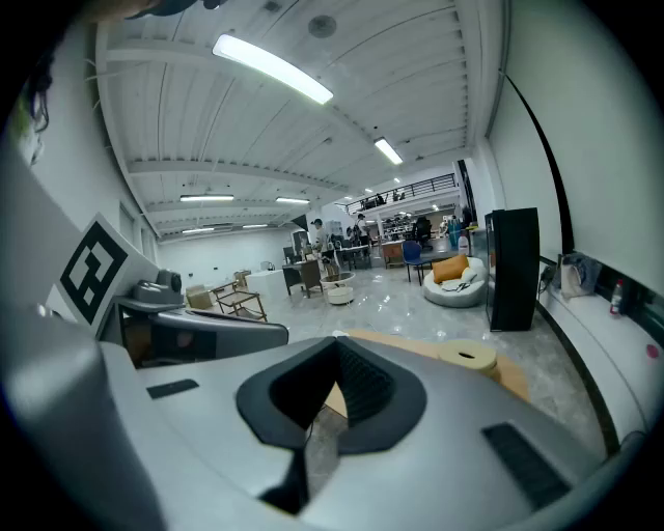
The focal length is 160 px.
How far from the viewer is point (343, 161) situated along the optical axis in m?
3.182

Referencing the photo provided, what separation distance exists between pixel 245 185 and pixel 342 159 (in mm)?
2419

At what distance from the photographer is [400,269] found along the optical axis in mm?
4070

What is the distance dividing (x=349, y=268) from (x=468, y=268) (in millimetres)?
3954

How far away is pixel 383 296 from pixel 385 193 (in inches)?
174.98

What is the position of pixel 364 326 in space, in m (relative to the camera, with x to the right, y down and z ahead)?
(0.352, 0.769, 1.739)

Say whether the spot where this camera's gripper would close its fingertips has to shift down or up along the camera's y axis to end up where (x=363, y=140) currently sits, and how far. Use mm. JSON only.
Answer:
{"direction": "up", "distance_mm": 2104}

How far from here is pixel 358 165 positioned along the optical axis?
3.468 metres

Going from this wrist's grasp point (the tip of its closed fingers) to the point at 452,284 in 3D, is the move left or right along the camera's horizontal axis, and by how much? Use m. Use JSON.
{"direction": "right", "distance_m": 1.516}

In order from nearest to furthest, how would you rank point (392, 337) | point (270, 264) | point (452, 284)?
point (392, 337), point (452, 284), point (270, 264)

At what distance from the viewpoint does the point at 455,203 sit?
5.354m

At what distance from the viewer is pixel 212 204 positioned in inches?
131.77

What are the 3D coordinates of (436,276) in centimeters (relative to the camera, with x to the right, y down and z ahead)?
(144.5, 22.0, 198.7)

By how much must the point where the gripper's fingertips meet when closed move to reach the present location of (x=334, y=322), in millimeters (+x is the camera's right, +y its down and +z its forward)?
(4, 764, 1894)

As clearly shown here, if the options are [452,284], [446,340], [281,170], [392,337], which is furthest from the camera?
[281,170]

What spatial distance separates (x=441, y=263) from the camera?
2.031 meters

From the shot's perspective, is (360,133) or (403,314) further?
(360,133)

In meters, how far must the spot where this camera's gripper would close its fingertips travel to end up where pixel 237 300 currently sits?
1.517

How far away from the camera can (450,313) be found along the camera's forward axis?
1.465 m

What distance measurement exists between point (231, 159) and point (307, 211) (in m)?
3.225

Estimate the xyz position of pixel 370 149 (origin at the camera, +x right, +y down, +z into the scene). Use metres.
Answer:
(0.757, -2.338, 2.825)

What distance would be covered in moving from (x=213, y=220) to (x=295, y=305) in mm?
4492

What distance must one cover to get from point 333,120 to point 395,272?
3.482 m

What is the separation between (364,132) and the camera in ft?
7.329

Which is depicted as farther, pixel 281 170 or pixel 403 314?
pixel 281 170

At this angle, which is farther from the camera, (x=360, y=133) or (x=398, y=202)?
(x=398, y=202)

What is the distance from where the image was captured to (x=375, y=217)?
5.589 m
